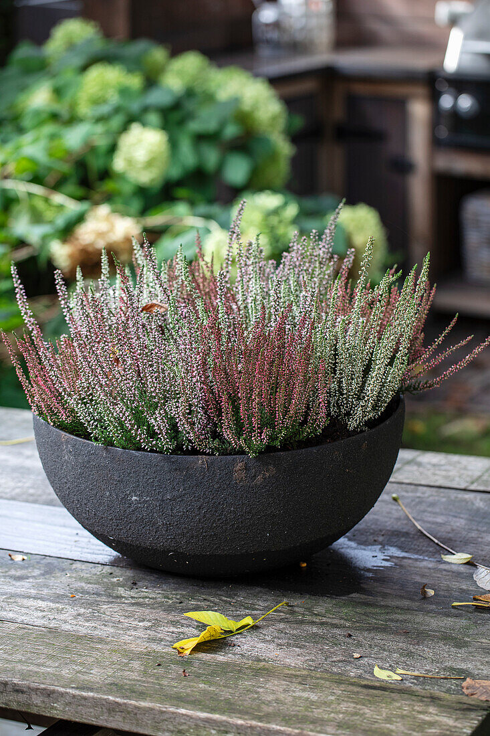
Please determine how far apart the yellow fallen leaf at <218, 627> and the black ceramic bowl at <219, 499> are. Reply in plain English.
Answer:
The distance is about 0.13 m.
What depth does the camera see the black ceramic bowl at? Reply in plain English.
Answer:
Maybe 1.28 m.
